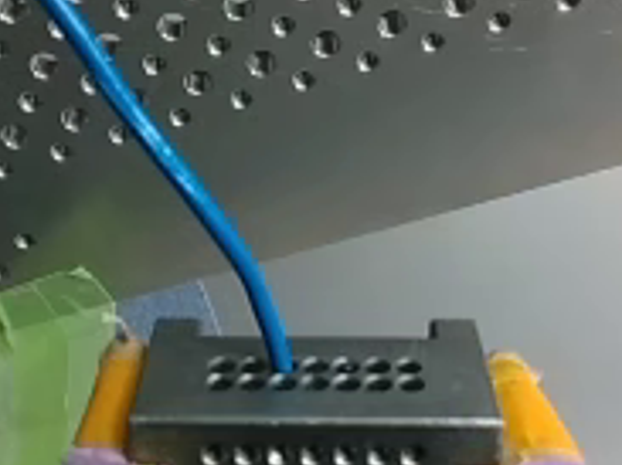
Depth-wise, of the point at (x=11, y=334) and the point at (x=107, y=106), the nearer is the point at (x=107, y=106).
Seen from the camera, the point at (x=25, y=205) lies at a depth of 13.2 in.
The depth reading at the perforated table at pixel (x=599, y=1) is 11.7 in.
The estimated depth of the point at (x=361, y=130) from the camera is 12.7 in.
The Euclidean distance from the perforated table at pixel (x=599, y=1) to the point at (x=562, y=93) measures 1.3 in.
